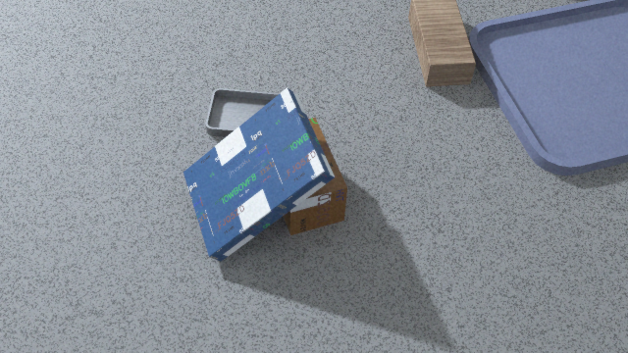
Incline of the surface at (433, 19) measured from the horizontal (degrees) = 0
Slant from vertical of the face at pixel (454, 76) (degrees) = 0
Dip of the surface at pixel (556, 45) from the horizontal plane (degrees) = 0
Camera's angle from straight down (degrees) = 36
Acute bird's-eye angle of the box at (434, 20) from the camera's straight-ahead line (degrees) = 7
